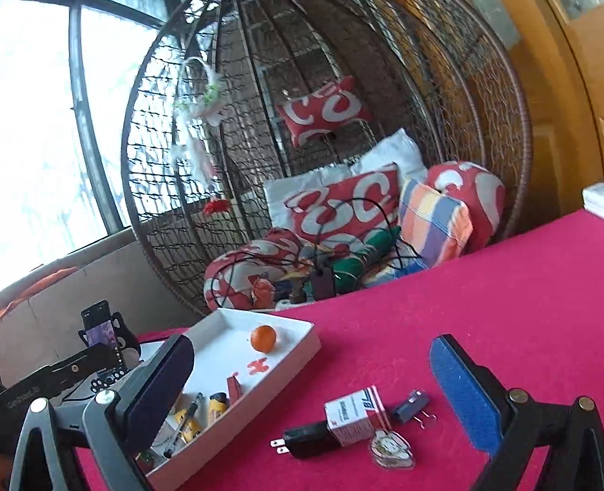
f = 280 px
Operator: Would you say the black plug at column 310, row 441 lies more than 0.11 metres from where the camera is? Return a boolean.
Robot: true
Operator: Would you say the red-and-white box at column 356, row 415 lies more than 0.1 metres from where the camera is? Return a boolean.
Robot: true
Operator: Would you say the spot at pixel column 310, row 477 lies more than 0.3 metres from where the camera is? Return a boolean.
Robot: false
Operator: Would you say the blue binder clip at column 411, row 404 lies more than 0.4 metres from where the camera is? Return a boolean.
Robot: false
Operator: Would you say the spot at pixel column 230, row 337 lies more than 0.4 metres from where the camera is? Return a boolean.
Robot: true
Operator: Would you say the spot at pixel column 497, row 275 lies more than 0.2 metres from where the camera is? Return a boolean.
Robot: true
